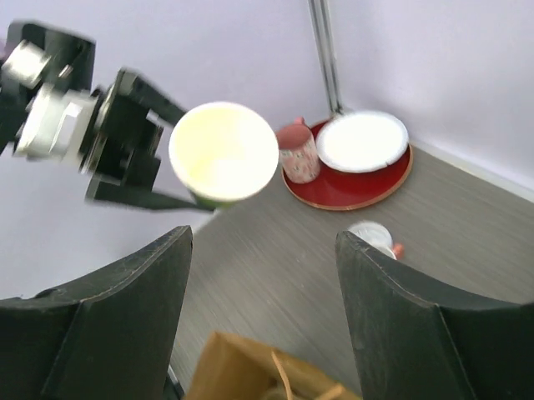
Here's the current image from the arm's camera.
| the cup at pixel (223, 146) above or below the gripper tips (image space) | above |
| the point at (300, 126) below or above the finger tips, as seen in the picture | above |
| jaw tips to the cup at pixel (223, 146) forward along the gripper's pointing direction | 14.7 cm |
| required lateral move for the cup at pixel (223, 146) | left |
